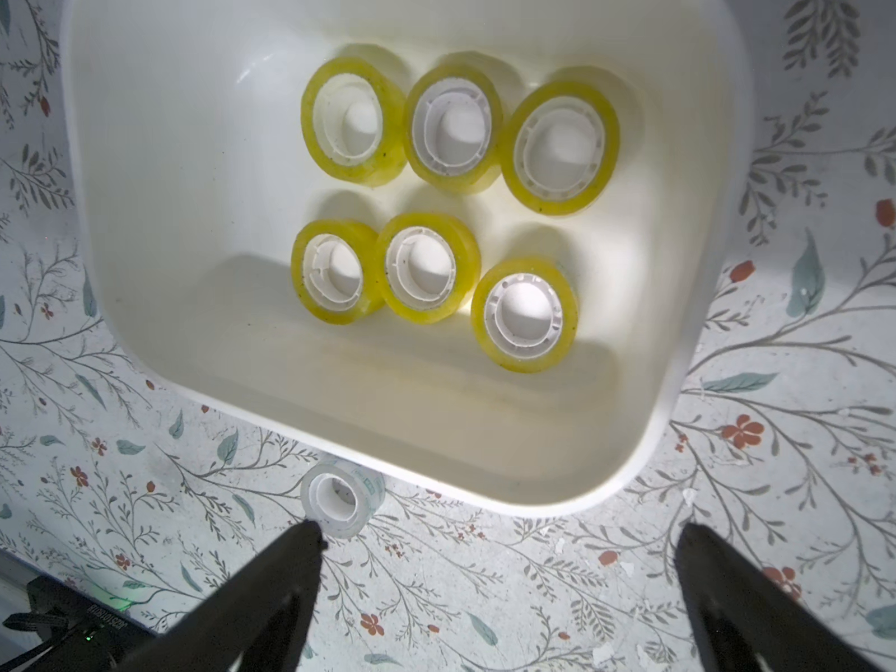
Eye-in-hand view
Which is the shorter reach from the fingertips, the yellow-tinted tape roll at (346, 80) or the yellow roll at (525, 309)? Reply in plain English. -> The yellow roll is nearest.
